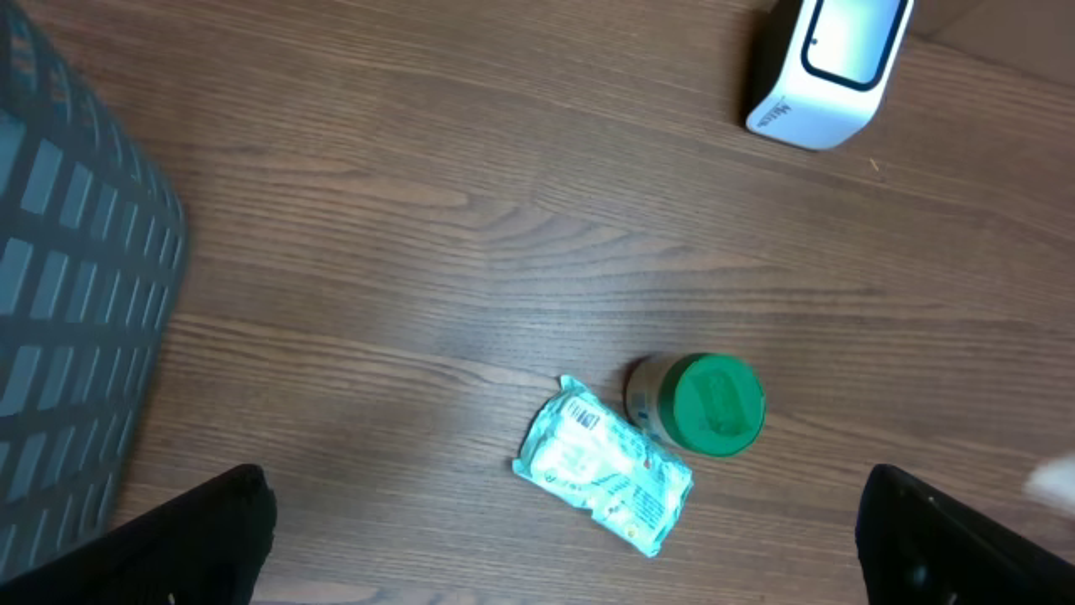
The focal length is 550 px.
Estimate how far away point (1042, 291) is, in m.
0.520
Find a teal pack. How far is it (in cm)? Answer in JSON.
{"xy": [592, 461], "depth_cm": 38.4}
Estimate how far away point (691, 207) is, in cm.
45.0
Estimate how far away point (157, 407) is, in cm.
35.4
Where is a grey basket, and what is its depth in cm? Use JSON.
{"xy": [91, 212], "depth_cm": 22.3}
